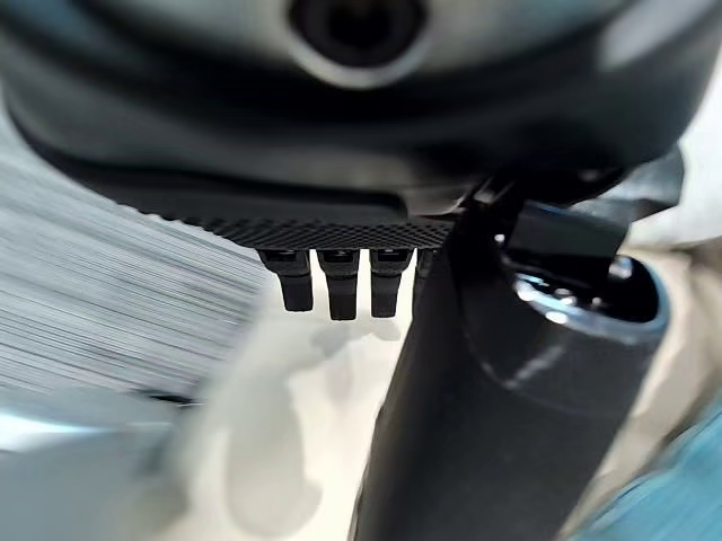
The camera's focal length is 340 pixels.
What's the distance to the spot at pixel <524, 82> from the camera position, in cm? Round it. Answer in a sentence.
Seen from the camera, the spot at pixel <524, 82> lies at a depth of 5 cm.

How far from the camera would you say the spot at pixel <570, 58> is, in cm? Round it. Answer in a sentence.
The distance between the lens and the spot at pixel <570, 58> is 4 cm.

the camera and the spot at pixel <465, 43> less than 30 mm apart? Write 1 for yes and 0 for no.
0

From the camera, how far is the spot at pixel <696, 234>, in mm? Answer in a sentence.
The z-distance from the camera to the spot at pixel <696, 234> is 326 mm.

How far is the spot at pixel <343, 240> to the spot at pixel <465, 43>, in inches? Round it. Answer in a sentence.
The straight-line distance between the spot at pixel <343, 240> and the spot at pixel <465, 43> is 2 in.

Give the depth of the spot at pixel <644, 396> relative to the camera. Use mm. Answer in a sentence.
From where the picture was taken, the spot at pixel <644, 396> is about 299 mm away.

